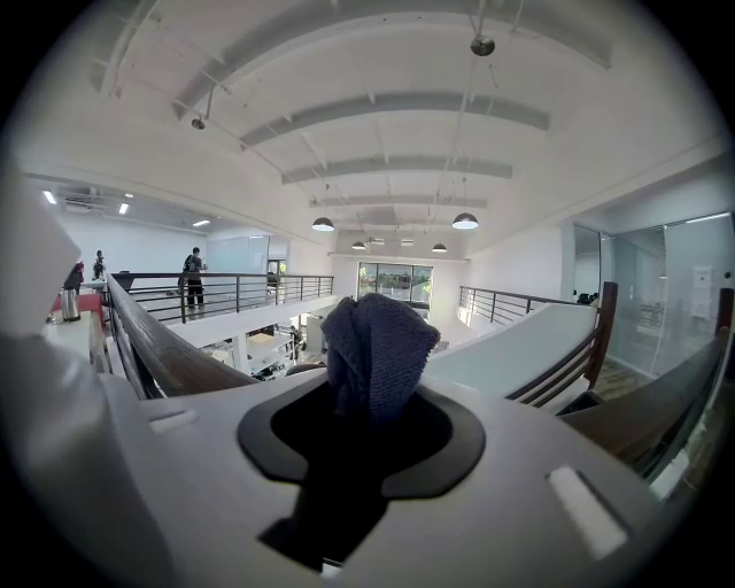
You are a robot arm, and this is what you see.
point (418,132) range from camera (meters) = 2.30
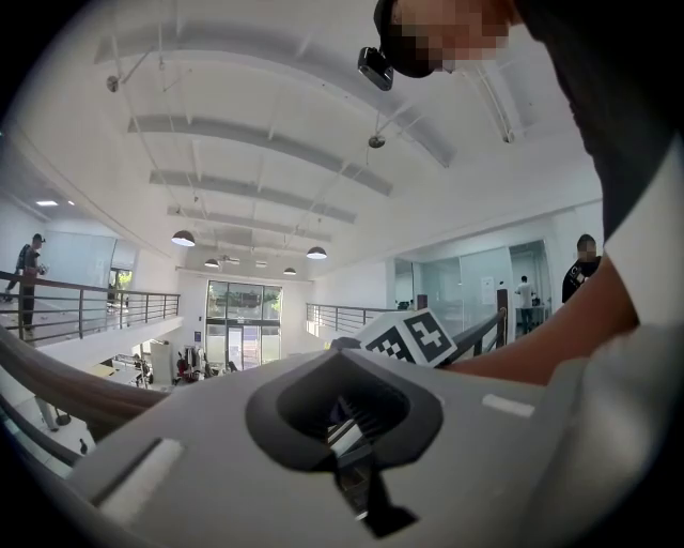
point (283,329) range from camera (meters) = 7.11
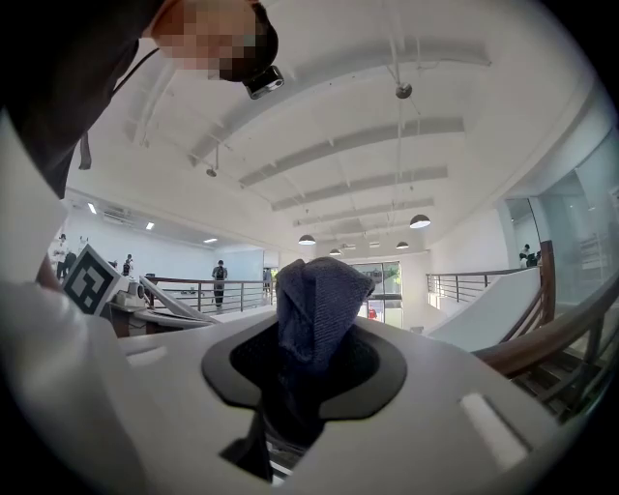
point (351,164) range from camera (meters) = 3.10
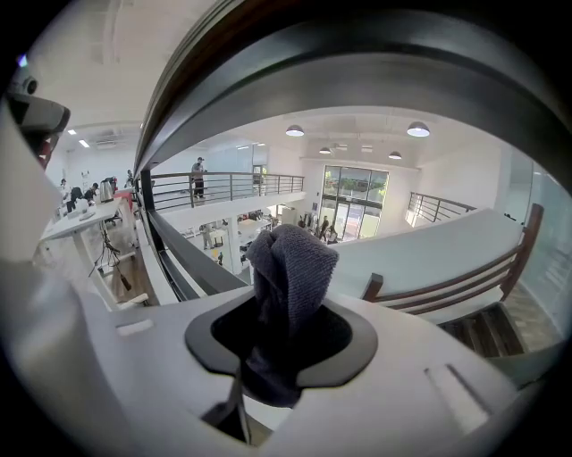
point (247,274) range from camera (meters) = 4.84
